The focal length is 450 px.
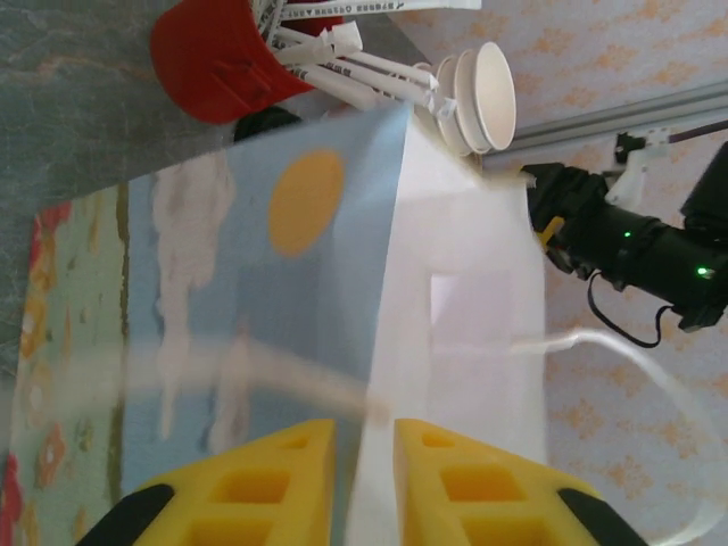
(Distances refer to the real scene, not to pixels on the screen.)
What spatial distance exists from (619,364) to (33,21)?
767 mm

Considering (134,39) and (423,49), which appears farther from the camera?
(423,49)

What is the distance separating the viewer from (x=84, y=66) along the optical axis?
0.297 m

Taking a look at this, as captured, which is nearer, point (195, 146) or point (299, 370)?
point (299, 370)

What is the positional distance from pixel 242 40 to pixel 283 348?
0.234 meters

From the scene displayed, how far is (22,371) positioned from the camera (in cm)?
26.0

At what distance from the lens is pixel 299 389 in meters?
0.113

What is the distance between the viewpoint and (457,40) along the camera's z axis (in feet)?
2.035

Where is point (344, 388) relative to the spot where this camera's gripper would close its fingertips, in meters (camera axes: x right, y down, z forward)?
(-0.005, -0.008, 0.011)

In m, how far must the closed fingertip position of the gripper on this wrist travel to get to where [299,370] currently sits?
0.027

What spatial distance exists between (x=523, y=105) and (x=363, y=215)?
0.758 m

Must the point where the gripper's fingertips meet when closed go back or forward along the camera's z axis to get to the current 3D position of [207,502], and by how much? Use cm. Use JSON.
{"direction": "back", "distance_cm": 3.3}

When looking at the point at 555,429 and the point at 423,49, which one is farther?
the point at 555,429

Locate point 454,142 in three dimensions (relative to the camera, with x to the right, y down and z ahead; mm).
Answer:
(83, -114, 387)

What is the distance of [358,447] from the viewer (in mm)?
99

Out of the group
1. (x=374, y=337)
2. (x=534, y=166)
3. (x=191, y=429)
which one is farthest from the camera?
(x=534, y=166)

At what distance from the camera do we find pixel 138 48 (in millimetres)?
325

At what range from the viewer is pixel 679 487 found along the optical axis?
1.936 feet

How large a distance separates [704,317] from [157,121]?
1.408 ft

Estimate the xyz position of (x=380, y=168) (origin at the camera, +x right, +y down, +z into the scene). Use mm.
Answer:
(5, -24, 101)

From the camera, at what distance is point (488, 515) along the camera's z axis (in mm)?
58

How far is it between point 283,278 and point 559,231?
0.331m

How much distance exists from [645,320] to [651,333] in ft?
0.069

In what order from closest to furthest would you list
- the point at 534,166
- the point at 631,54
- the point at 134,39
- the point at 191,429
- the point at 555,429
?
the point at 191,429
the point at 134,39
the point at 534,166
the point at 631,54
the point at 555,429

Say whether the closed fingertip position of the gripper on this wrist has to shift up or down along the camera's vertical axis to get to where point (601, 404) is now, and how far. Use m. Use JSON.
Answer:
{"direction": "down", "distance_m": 0.162}

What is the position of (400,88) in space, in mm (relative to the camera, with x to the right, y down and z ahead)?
(28, -124, 296)

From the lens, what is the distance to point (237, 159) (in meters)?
0.125
